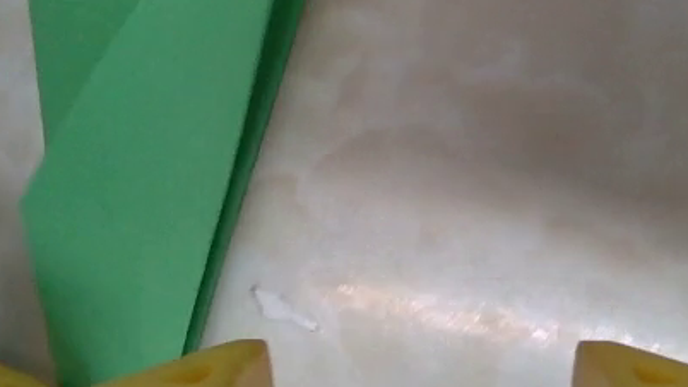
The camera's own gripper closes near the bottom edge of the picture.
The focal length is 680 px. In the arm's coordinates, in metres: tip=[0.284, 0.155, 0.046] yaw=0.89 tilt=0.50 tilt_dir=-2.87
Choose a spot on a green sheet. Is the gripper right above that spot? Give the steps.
Green sheet: at (163, 26)
Spot straight below the gripper: (501, 278)
Error right in the image ~ -0.066 m
Error up in the image ~ 0.047 m
Image right, in the arm's axes = (cos(yaw), sin(yaw)) = (cos(0.89), sin(0.89)) = (0.629, 0.777)
Image up, in the arm's axes = (-sin(yaw), cos(yaw)) = (-0.777, 0.629)
Move = error right * image right + error up * image up = -0.066 * (0.629, 0.777) + 0.047 * (-0.777, 0.629) = (-0.078, -0.022) m
New position = tip + move = (0.284, 0.155) + (-0.078, -0.022) = (0.206, 0.133) m
Length of the move = sqrt((-0.078)**2 + (-0.022)**2) = 0.081 m
Lined up (within 0.02 m)? 0.081 >= 0.02, so no
